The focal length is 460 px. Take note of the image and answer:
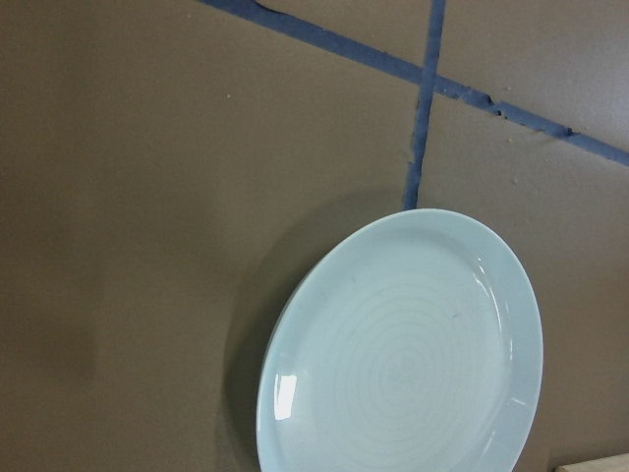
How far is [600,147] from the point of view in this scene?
0.33m

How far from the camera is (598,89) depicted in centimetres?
32.7

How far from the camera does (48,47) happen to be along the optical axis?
17.0 cm

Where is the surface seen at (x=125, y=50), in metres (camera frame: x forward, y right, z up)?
(0.183, -0.076, 0.075)

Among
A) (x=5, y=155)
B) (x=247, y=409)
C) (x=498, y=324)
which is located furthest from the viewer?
(x=498, y=324)

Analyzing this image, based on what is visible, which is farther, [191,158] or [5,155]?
[191,158]

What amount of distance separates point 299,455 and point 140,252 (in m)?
0.12

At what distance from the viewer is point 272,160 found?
0.704 feet

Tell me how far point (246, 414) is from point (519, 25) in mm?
278

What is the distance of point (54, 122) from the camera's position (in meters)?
0.17

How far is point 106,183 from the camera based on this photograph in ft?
0.60

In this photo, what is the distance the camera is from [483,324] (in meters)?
0.28

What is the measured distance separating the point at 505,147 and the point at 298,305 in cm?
17.2

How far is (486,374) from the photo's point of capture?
0.28 metres

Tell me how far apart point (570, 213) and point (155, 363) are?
0.29 metres

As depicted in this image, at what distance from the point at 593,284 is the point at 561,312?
0.04 meters

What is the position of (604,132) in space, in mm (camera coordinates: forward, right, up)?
(333, 212, 78)

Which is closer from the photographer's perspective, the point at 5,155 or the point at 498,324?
the point at 5,155

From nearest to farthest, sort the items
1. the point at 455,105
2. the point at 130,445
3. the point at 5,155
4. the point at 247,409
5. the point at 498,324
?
the point at 5,155
the point at 130,445
the point at 247,409
the point at 455,105
the point at 498,324

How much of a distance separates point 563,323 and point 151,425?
0.28 meters

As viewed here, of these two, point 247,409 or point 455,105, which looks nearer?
point 247,409

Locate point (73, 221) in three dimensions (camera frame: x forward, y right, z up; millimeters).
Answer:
(178, -94, 7)

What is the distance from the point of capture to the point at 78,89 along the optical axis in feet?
0.58
